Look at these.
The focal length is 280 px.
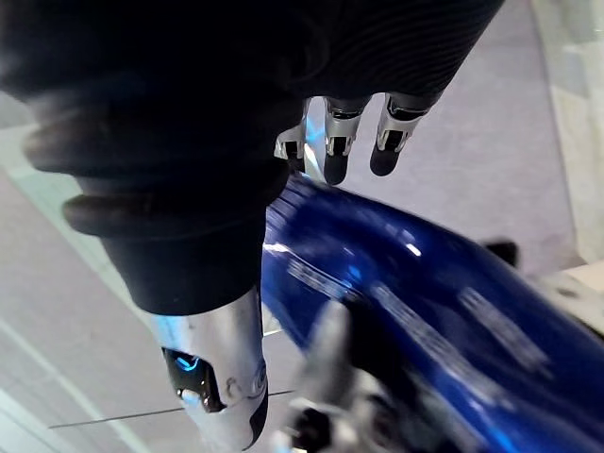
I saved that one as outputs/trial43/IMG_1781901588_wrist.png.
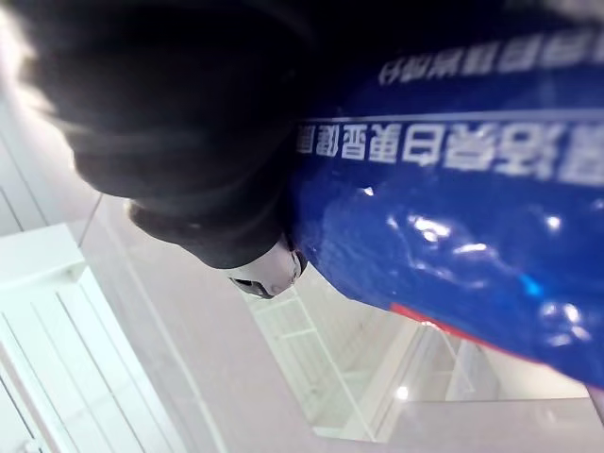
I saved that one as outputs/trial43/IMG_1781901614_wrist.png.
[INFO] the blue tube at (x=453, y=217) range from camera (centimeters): 5.3
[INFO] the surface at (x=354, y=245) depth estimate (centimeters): 7.0
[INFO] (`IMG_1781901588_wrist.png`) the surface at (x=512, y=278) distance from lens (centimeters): 9.6
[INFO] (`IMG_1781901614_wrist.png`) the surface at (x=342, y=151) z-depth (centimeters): 6.7
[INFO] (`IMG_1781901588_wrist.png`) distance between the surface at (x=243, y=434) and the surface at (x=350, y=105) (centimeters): 12.4
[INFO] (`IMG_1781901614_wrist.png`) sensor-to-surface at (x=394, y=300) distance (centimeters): 6.8
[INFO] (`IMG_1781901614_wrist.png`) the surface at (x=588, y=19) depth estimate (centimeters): 3.7
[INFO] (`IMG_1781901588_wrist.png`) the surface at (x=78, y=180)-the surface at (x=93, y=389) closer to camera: surface at (x=78, y=180)
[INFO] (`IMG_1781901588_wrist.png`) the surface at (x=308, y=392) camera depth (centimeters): 9.3
